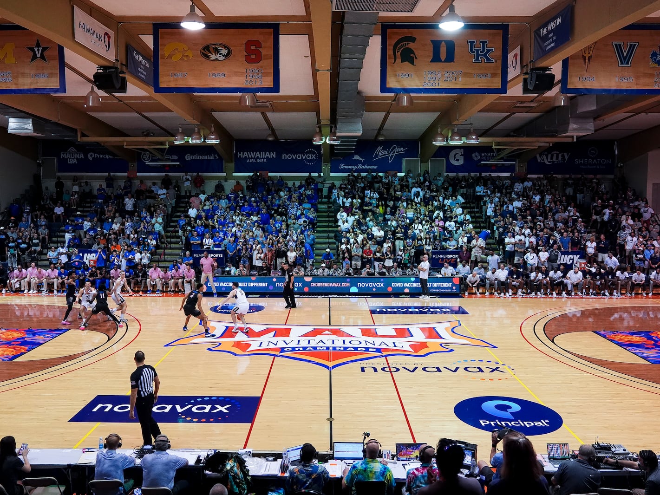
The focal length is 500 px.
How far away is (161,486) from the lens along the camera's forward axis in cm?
520

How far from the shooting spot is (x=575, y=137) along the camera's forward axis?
25.6 metres

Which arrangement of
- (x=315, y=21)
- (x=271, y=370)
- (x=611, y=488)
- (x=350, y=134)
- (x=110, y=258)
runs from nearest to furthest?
(x=611, y=488)
(x=315, y=21)
(x=271, y=370)
(x=350, y=134)
(x=110, y=258)

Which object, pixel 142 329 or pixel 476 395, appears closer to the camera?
pixel 476 395

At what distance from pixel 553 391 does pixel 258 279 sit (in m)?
12.9

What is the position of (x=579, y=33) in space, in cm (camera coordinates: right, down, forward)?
(459, -394, 934)

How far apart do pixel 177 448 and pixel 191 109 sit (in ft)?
48.0

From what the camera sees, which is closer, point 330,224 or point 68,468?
point 68,468

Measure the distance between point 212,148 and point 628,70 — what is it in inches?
868

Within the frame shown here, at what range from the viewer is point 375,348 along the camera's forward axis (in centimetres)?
1222

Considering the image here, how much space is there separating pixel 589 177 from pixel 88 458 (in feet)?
97.7

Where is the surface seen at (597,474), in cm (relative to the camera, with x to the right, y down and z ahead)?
(265, 226, 505)

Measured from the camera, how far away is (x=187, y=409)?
8.47m

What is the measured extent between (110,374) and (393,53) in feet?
28.3

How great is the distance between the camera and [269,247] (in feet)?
72.7

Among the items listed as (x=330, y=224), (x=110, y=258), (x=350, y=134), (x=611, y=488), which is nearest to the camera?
(x=611, y=488)

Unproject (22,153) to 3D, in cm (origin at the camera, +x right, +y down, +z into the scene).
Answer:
(-1685, -515, 2717)

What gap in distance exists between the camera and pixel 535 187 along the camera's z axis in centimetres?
2743

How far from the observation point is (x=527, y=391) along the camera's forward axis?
9.46 metres

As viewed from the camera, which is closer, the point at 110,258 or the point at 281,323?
the point at 281,323

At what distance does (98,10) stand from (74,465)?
9140mm

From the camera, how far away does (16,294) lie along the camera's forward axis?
798 inches

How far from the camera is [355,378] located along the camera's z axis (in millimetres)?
10090
